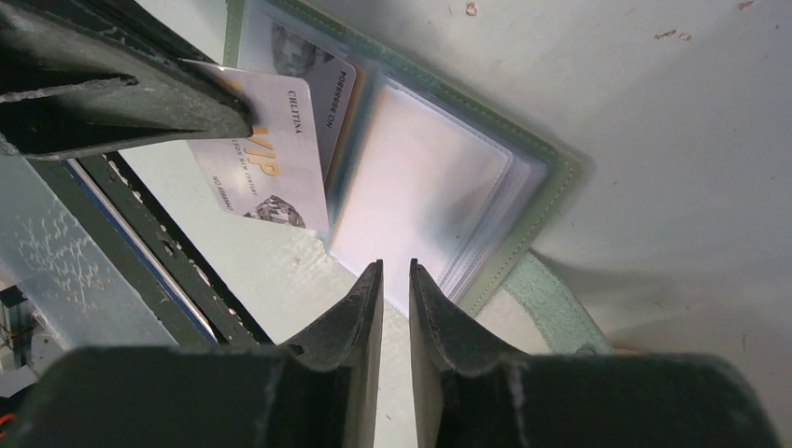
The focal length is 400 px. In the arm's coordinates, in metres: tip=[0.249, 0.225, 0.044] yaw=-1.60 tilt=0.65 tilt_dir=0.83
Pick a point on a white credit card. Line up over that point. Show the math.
White credit card: at (261, 159)
Going straight down, the gripper lands at: (419, 246)
Gap right in the picture ≈ -0.058 m
Gap up in the picture ≈ 0.034 m
Picture right, in the arm's axes = (cos(yaw), sin(yaw)) = (cos(-1.60), sin(-1.60)) = (-0.029, -1.000)
Picture up, in the arm's axes = (-sin(yaw), cos(yaw)) = (1.000, -0.029)
Move = gap right * picture right + gap up * picture up = -0.058 * (-0.029, -1.000) + 0.034 * (1.000, -0.029) = (0.036, 0.057) m
New position = tip + move = (0.249, 0.225) + (0.036, 0.057) = (0.285, 0.282) m
Length of the move = sqrt(0.036^2 + 0.057^2) = 0.067 m
Already lined up (within 0.02 m)? 0.067 >= 0.02, so no
